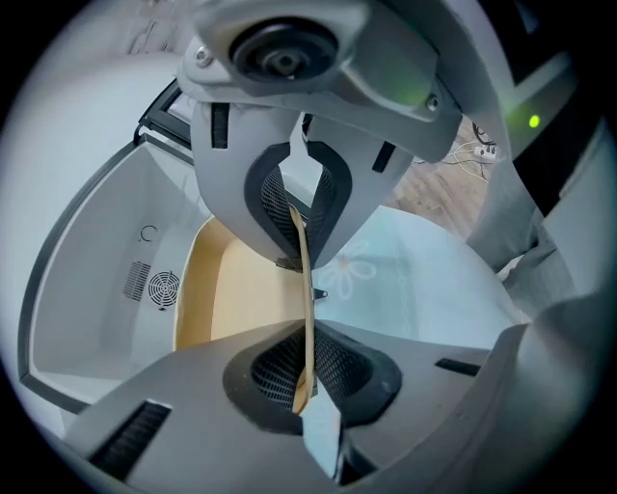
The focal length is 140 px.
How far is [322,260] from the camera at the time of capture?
0.127 metres

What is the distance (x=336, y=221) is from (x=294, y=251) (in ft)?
0.139

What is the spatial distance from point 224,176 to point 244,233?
0.044 metres

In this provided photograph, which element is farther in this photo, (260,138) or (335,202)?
(335,202)

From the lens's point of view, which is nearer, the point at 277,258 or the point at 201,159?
the point at 201,159

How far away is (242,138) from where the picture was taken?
0.203ft

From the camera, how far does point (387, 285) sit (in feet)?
0.759

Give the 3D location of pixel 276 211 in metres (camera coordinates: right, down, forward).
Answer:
(-0.024, -0.026, 0.106)

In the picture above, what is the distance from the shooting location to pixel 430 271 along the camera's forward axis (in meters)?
0.190

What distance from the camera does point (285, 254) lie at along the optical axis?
0.120 metres

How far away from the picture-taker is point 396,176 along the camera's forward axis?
7.5cm

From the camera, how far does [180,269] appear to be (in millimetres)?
304

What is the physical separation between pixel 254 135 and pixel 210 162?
3.0cm

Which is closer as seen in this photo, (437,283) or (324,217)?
(324,217)

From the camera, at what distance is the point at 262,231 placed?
4.06 inches

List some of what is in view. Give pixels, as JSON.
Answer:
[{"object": "container", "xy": [231, 289]}]

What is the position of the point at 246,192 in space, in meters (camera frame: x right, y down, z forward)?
(-0.037, -0.033, 0.081)
